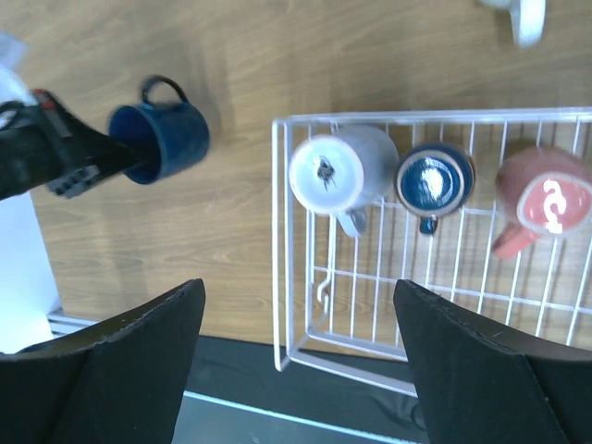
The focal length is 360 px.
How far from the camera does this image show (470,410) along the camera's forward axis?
0.274 ft

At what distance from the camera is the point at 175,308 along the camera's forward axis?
0.108m

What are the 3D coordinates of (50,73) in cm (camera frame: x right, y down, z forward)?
(-43.0, -28.0, 61.2)

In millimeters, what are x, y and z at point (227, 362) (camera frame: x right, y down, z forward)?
(-120, 213, 602)

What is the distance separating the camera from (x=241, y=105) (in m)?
0.469

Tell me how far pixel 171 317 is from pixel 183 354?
18mm

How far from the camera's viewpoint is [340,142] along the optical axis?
0.927 feet

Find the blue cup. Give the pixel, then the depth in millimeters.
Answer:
[435, 180], 273 millimeters

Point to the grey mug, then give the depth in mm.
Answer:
(338, 171), 295 mm

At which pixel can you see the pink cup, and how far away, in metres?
(546, 199), 0.238 metres

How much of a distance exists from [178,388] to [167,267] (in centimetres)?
53.1

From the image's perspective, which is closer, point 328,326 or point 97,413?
point 97,413

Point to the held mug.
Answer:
[166, 139]

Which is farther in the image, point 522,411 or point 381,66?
point 381,66

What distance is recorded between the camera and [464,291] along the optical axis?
15.53 inches

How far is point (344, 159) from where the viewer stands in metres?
0.287

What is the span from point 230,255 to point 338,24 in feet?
1.114

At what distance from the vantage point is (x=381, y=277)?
0.439 metres

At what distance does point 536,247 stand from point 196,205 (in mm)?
440

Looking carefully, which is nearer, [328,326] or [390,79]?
[390,79]

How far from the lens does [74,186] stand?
0.366m
